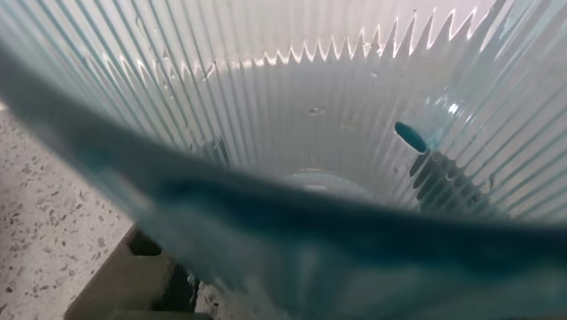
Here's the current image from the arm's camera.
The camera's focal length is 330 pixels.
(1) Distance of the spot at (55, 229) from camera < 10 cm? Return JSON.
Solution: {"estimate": false}
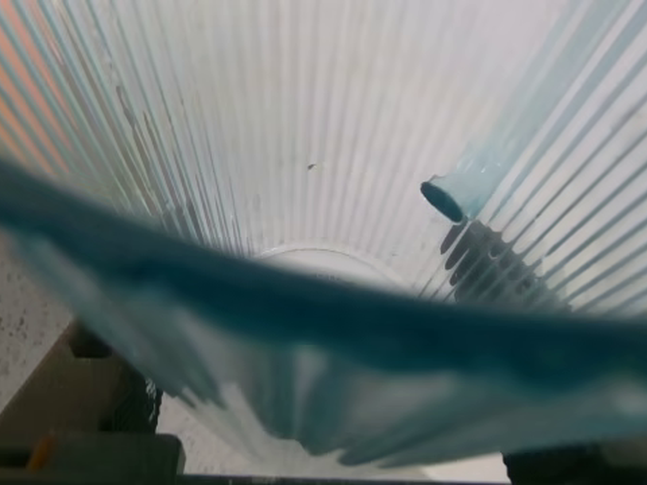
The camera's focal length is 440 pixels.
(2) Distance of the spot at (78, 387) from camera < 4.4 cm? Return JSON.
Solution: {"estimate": false}
